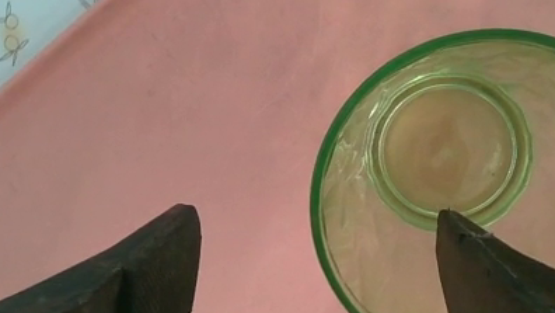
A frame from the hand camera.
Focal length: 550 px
1. In which direction and by how much should the end effector translate sideways to align with the tray at (220, 93)? Answer in a sentence.
The left/right displacement of the tray at (220, 93) relative to the tool tip is 4 centimeters to the left.
2. Tell me the along-axis distance from the gripper's tips to the tray at (220, 93). Answer in a sentence.
In the gripper's forward direction, the gap from the tips to the tray at (220, 93) measures 8 centimeters.
